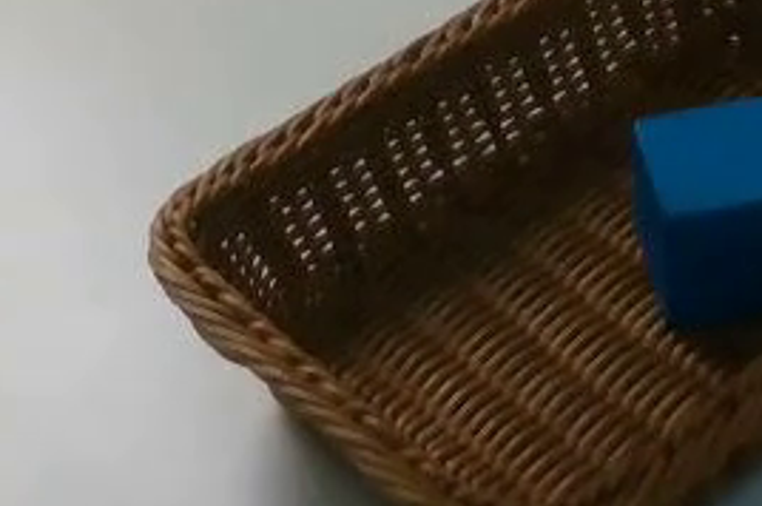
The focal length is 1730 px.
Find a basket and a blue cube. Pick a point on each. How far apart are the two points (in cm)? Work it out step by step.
Basket: at (390, 487), depth ≈ 45.8 cm
Blue cube: at (726, 208), depth ≈ 52.8 cm
Gap in the image plane ≈ 12.4 cm
Depth gap = 52.8 - 45.8 = 7.0 cm
Total distance = √(gap in the image plane² + depth gap²) = √(12.4² + 7.0²) = 14.2 cm
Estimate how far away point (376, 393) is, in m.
0.553
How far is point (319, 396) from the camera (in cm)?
48.0
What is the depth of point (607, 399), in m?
0.545
